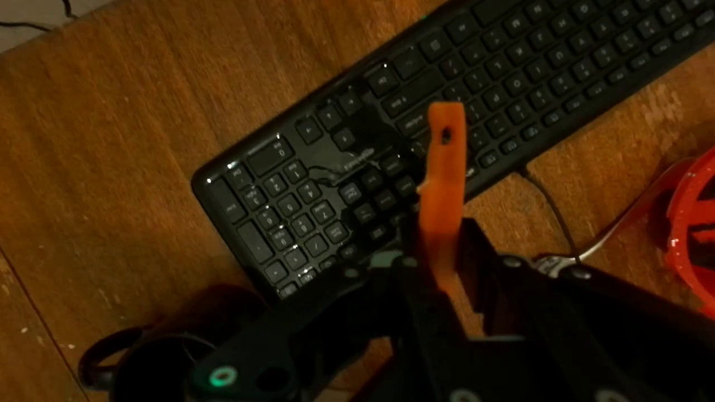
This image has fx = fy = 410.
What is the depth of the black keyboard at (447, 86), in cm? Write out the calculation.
True size ≈ 13.6 cm
Endpoints: (409, 28), (505, 175)
Apparent size = √((505 − 409)² + (175 − 28)²) = 176 px
Distance from the camera = focal length × true size / apparent size = 410 × 13.6 / 176 = 31.7 cm
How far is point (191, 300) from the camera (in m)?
0.331
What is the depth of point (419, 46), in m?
0.312
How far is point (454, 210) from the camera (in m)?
0.152
